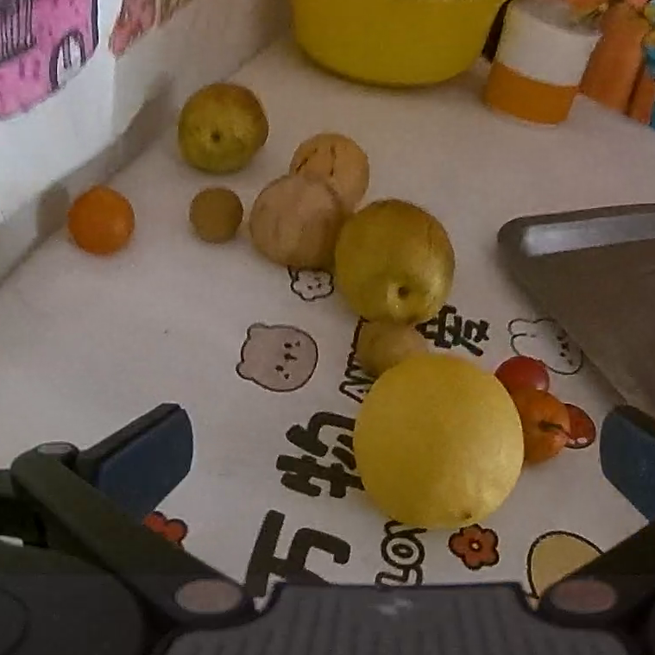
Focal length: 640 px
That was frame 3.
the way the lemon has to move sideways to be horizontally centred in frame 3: left.
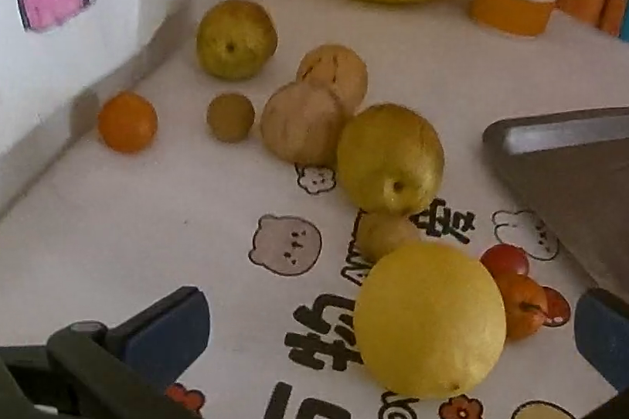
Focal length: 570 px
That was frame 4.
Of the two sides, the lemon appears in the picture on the right.
